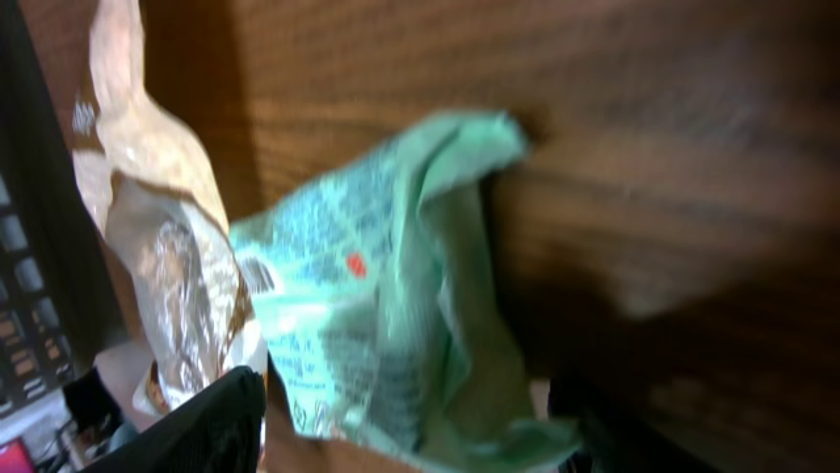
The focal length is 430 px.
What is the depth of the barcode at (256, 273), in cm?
13.9
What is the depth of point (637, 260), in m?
0.08
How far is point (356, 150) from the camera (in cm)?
12.0
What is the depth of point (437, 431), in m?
0.09
